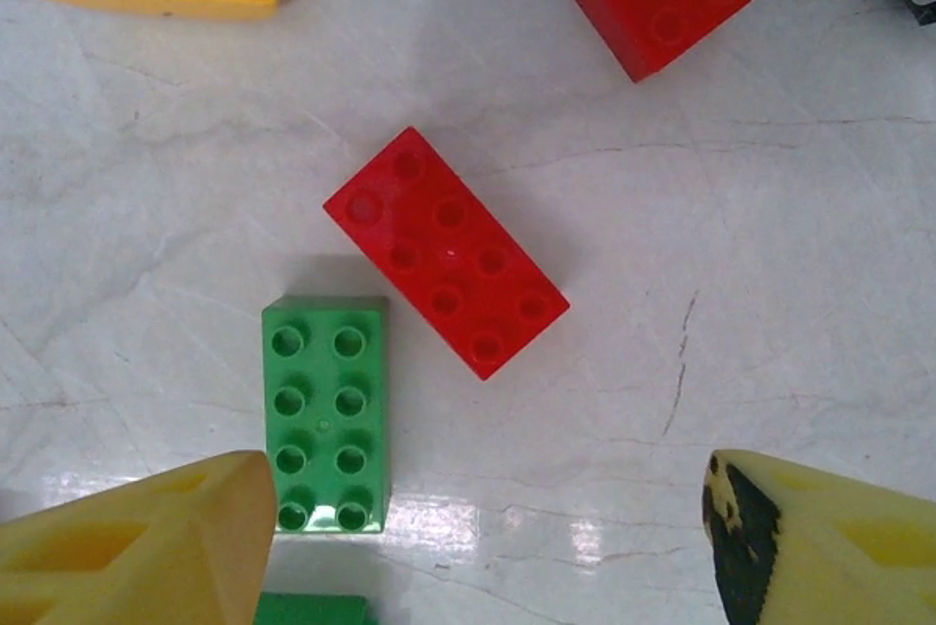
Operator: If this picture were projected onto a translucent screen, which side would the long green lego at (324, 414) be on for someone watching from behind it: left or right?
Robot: right
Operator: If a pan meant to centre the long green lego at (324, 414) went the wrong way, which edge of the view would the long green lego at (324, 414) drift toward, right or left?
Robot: left
